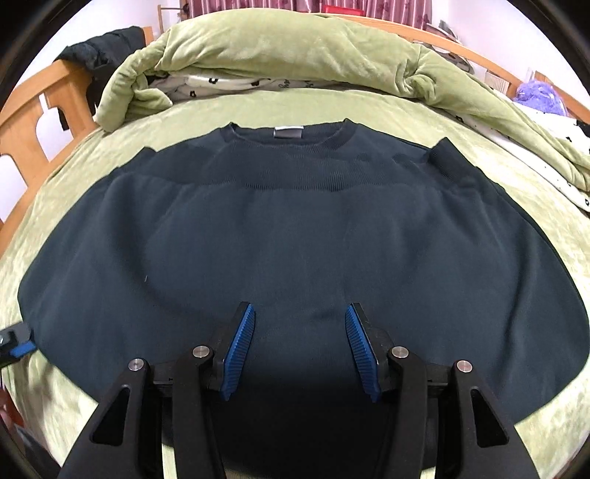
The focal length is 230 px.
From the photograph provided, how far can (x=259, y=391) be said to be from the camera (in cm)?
10.0

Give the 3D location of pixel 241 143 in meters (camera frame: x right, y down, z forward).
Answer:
(-0.066, -0.121, 0.229)

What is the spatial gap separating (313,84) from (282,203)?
44.7 cm

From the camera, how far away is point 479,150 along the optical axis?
0.292 metres

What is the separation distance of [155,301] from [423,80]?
0.653 meters

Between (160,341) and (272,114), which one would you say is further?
(272,114)

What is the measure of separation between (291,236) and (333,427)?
130 millimetres

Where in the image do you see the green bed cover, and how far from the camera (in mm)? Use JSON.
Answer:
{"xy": [280, 107], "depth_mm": 361}

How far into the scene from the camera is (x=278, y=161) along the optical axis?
0.681 ft

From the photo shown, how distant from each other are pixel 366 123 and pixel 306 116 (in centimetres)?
9.7

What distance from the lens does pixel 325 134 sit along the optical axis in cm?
26.7

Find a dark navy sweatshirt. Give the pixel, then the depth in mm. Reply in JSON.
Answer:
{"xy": [295, 236], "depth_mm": 169}

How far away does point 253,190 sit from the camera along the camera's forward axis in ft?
0.655

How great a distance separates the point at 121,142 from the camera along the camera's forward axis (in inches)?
14.31

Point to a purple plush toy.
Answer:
(538, 96)

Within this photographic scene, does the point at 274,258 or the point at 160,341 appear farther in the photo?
the point at 274,258

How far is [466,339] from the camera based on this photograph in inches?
4.21

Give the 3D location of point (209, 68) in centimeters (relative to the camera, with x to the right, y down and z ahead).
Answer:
(-22.1, -45.0, 38.9)

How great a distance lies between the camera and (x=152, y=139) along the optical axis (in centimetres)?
33.1

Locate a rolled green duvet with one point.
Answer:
(295, 48)

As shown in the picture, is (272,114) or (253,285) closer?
(253,285)
